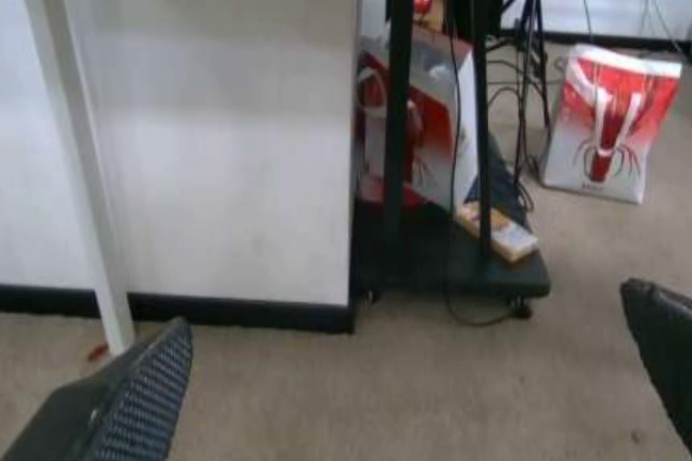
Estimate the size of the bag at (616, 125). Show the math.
True size ≈ 28.3 cm
Opposite edges: (553, 113), (657, 133)
Apparent size = √((657 − 553)² + (133 − 113)²) = 106 px
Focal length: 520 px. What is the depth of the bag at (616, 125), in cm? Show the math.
Distance from the camera = focal length × true size / apparent size = 520 × 28.3 / 106 = 138.8 cm
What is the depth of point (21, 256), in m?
0.994
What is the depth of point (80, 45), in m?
0.830
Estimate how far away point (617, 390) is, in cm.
99.7
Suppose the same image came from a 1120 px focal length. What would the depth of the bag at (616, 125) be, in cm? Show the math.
Distance from the camera = focal length × true size / apparent size = 1120 × 28.3 / 106 = 299.0 cm
